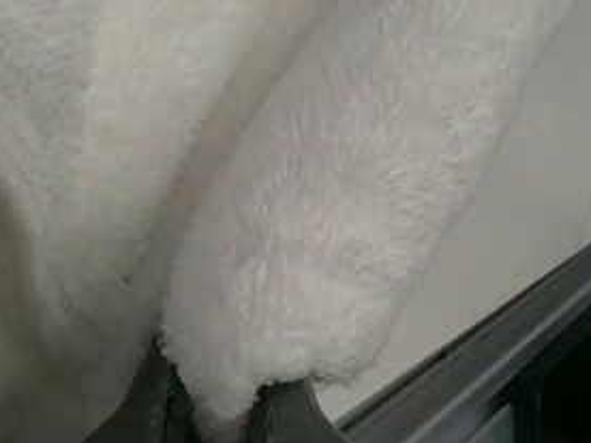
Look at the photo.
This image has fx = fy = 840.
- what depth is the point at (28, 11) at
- 14cm
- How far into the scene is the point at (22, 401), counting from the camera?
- 15cm
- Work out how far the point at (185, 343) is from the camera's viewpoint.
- 13cm
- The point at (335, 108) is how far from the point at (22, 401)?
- 8cm
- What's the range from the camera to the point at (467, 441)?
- 29cm
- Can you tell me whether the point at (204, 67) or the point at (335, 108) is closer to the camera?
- the point at (335, 108)
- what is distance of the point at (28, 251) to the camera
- 14cm
